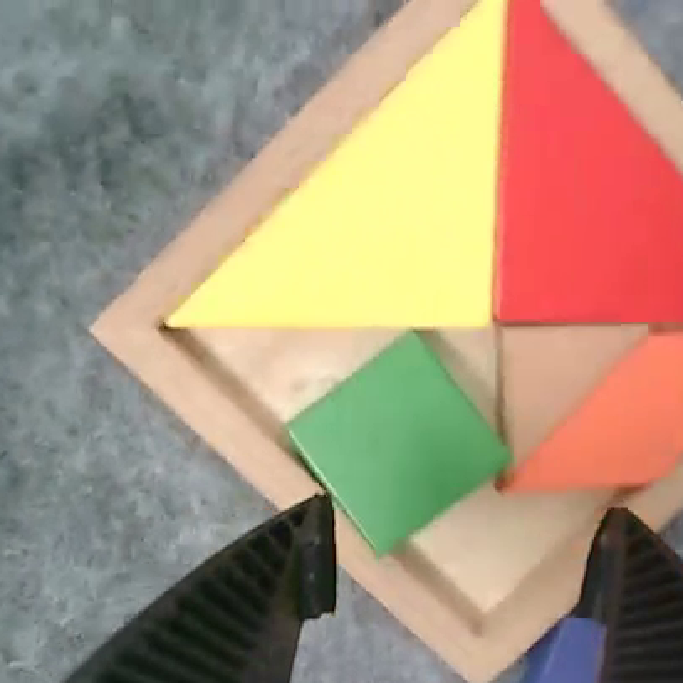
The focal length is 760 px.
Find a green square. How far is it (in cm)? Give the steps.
Location: (400, 445)
Edge pixels: (347, 379), (447, 508)
Apparent size = sqrt((447 - 347)^2 + (508 - 379)^2) = 163 px
Actual size ≈ 3.7 cm
Depth = focal length * actual size / apparent size = 760 * 3.7 / 163 = 17.3 cm
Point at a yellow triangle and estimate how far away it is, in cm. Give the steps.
Location: (381, 242)
Edge pixels: (331, 156), (489, 311)
Apparent size = sqrt((489 - 331)^2 + (311 - 156)^2) = 221 px
Actual size ≈ 4.6 cm
Depth = focal length * actual size / apparent size = 760 * 4.6 / 221 = 15.8 cm
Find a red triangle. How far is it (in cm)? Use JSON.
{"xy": [608, 235], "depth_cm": 16.2}
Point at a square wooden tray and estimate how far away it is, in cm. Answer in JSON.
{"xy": [489, 574], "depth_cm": 17.8}
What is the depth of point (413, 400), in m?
0.165
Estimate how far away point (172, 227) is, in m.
0.168
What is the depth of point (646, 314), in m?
0.165
